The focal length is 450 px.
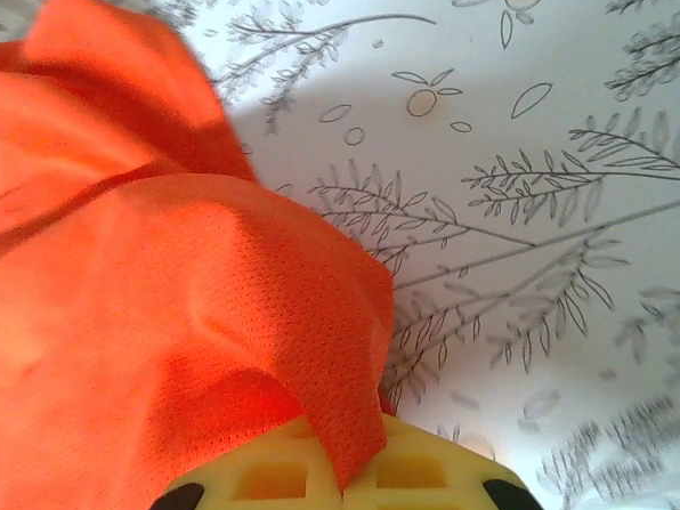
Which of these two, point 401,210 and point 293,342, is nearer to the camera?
point 293,342

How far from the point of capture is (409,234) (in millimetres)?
127

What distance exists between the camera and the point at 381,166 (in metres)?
0.13

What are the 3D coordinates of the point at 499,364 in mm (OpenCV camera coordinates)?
(40, 28, 113)

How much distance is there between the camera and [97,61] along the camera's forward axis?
0.19 m

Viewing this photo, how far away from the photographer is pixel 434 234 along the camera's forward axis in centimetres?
12.4

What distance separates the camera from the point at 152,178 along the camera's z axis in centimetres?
15.6

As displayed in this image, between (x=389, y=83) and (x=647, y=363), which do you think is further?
(x=389, y=83)

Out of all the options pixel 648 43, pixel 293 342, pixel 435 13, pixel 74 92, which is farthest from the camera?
pixel 74 92

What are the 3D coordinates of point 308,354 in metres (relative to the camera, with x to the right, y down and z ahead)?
(-0.006, 0.018, 0.081)

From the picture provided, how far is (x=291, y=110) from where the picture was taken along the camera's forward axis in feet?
0.50

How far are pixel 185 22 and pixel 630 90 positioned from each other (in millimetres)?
164

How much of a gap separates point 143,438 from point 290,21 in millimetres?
150

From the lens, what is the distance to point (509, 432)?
11.0cm

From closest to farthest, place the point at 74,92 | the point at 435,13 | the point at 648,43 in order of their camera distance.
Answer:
the point at 648,43 < the point at 435,13 < the point at 74,92

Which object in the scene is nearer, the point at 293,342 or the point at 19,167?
the point at 293,342

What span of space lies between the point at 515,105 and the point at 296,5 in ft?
0.28

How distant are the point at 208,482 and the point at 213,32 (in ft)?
0.54

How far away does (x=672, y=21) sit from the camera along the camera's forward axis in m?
0.10

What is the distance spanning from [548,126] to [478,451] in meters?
0.08

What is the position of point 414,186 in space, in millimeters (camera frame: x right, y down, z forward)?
(21, -20, 128)

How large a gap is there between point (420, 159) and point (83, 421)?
0.498 feet

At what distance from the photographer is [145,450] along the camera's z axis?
14.1 cm
